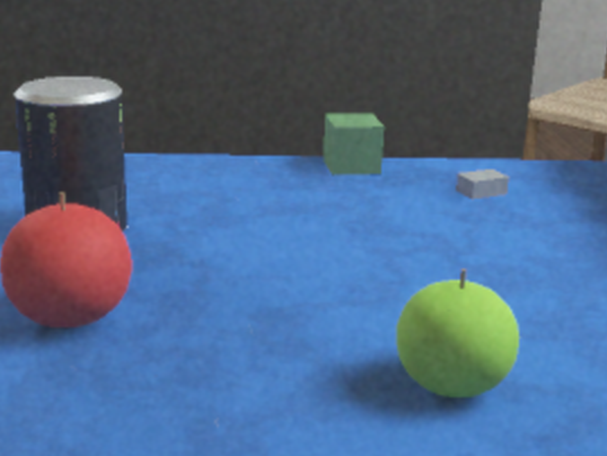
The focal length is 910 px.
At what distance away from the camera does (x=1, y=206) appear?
0.72m

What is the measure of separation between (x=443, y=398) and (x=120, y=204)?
0.29 m

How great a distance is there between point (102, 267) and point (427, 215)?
12.19 inches

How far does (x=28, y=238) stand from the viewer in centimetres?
49.8

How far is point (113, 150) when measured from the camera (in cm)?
63.2

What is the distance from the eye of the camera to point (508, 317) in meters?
0.46

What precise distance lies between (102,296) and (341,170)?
353mm

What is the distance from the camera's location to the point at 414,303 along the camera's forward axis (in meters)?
0.47

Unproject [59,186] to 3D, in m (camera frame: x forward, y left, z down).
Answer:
(0.620, 0.168, -0.029)

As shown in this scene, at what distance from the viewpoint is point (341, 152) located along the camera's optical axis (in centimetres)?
80.9

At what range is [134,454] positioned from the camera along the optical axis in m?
0.42

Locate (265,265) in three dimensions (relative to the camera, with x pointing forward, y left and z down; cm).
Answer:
(62.5, 2.7, 2.6)

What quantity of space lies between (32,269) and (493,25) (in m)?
0.83

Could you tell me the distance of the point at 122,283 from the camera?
0.52m
